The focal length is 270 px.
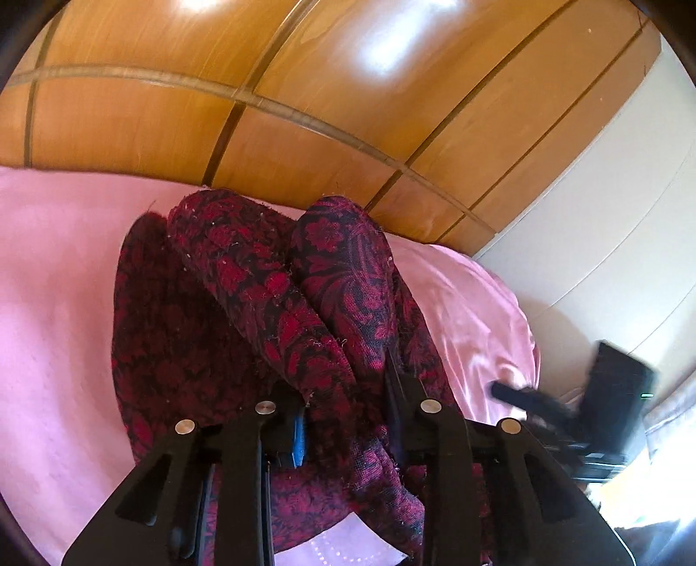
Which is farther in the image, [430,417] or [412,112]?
[412,112]

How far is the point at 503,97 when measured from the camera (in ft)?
1.39

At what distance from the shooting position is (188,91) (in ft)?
0.84

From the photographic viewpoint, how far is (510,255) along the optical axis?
0.99m

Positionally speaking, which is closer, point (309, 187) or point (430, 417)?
point (430, 417)

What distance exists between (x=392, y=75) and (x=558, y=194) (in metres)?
0.89

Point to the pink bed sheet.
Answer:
(52, 283)

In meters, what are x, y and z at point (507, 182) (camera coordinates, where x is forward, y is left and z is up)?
(0.713, -0.531, 0.340)

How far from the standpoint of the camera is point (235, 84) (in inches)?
11.14

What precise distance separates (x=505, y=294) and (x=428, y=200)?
1.641 ft

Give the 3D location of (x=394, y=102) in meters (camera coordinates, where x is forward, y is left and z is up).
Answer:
(0.405, -0.089, 0.340)

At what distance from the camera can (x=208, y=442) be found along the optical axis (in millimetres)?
63

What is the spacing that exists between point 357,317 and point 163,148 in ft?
1.38

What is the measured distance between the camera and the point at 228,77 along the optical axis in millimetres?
269

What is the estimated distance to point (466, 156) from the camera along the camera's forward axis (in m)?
0.57

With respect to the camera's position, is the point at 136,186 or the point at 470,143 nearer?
the point at 136,186

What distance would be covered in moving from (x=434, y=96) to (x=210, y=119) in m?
0.41

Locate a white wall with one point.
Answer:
[587, 218]

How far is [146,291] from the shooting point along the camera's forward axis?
20.1cm
